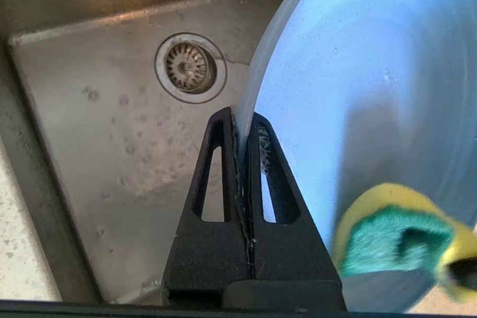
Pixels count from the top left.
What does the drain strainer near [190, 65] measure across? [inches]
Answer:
Close to 4.6 inches.
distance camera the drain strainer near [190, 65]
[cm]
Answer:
Depth: 54.4 centimetres.
